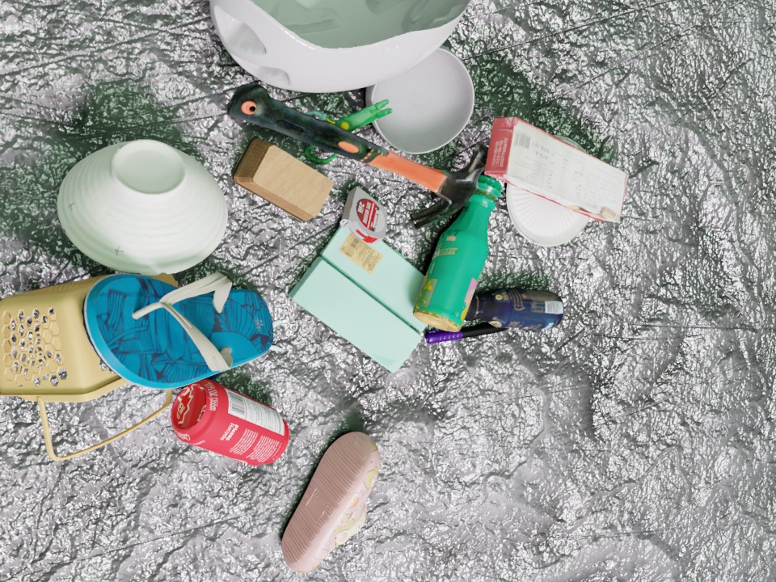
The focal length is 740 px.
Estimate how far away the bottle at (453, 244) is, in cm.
98.5
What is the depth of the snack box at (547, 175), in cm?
98.8
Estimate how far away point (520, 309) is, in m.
1.01
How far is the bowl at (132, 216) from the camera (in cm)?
77.8
